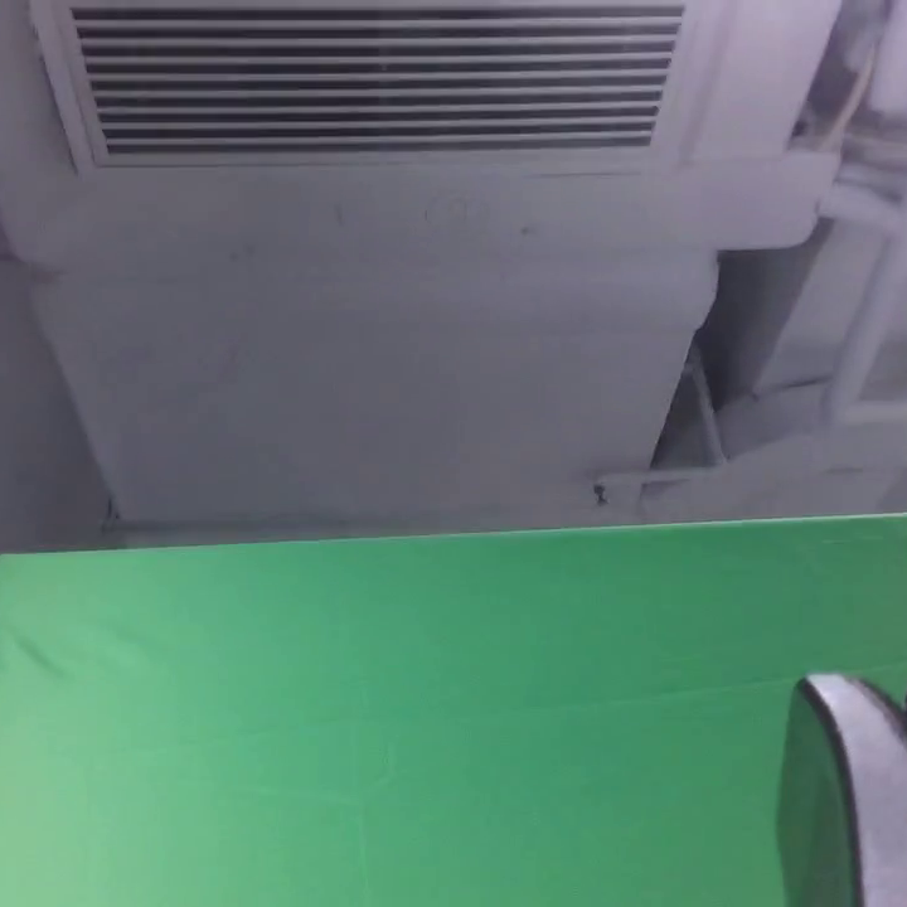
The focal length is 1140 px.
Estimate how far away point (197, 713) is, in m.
0.600
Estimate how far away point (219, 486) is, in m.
1.359
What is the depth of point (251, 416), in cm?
126.7
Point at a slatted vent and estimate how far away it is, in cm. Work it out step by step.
Location: (229, 79)
Edge pixels: (87, 85), (664, 82)
Apparent size = sqrt((664 - 87)^2 + (85 - 82)^2) = 577 px
Real size: about 47.9 cm
Depth = focal length * real size / apparent size = 1140 * 47.9 / 577 = 94.6 cm
